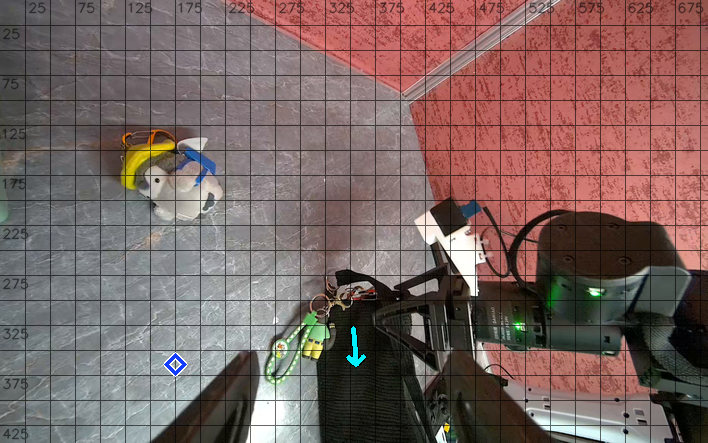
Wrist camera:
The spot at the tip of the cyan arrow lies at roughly 32.9 centimeters from the camera.
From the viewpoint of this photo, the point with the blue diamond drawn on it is 25.1 centimeters away.
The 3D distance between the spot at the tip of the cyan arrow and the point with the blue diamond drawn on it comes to 20.4 centimeters.
